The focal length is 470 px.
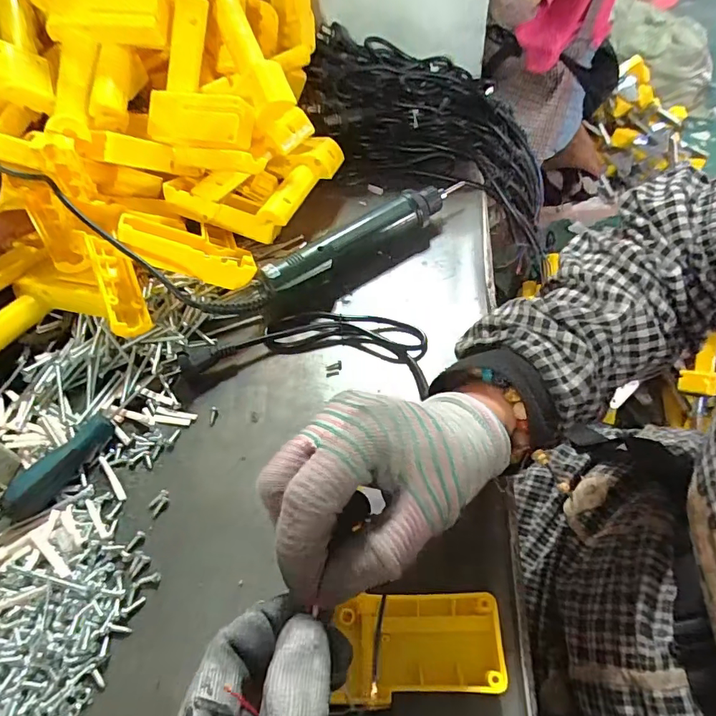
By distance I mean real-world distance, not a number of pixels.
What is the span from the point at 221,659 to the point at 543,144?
4.351 feet

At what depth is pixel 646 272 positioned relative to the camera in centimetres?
29.3

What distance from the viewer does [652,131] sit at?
7.138 feet

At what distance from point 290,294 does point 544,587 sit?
34.0 centimetres

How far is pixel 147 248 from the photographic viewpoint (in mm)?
395

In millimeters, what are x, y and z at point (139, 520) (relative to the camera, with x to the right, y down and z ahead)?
(-148, 110, 315)

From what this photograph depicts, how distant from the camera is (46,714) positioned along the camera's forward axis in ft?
0.809

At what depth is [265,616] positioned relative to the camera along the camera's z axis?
0.189 meters

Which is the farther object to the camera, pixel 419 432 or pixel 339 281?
pixel 339 281

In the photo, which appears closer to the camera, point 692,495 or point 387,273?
point 692,495

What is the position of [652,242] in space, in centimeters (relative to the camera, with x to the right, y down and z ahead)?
(18.8, -7.4, 29.7)

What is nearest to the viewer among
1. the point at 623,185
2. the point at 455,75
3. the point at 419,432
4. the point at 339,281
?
the point at 419,432

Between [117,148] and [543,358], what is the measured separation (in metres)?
0.433

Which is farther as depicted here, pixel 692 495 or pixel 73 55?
pixel 73 55

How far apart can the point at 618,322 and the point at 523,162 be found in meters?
0.456

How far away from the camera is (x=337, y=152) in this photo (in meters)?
0.536

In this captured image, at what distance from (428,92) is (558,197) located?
0.813 meters

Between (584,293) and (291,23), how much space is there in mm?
544

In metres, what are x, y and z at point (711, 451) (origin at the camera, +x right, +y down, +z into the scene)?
(0.169, 0.045, 0.223)

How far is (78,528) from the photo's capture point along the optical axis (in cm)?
30.8

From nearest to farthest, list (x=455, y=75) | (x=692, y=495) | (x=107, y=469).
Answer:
(x=692, y=495) → (x=107, y=469) → (x=455, y=75)

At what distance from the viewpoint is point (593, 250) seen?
330mm

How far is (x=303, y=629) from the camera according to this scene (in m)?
0.172
